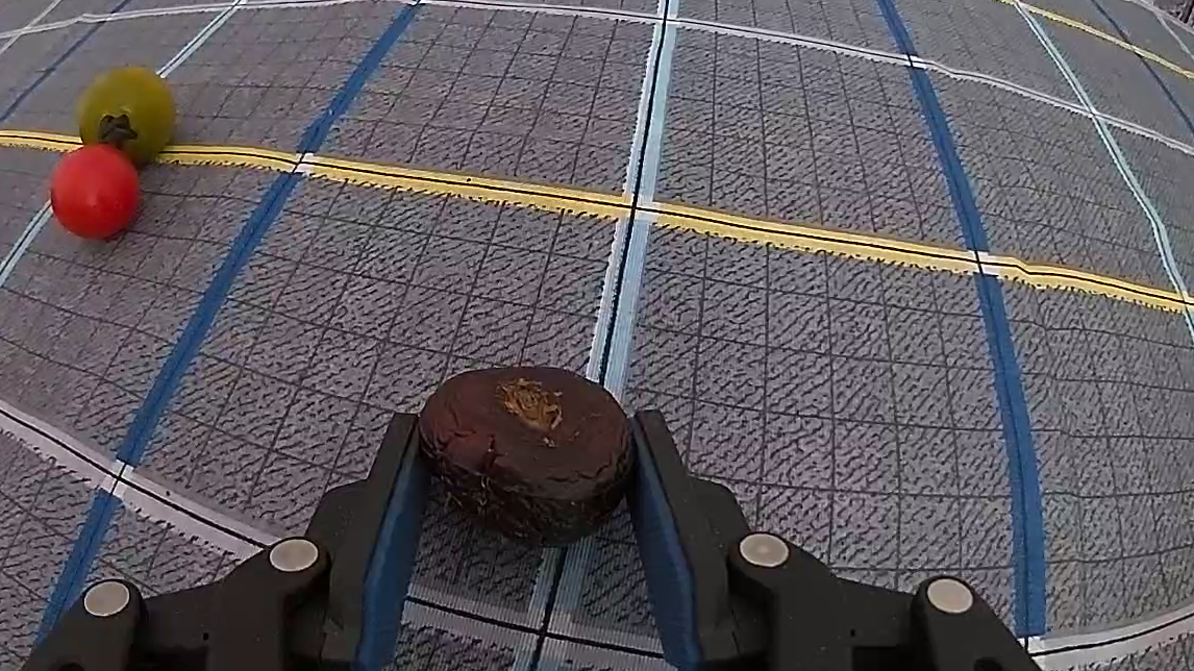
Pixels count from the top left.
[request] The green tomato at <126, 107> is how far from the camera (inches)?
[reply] 7.0 in
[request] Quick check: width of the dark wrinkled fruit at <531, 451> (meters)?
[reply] 0.035 m
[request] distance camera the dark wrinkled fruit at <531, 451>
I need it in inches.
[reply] 3.9 in
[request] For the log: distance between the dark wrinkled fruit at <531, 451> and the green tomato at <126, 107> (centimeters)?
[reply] 17.4 cm
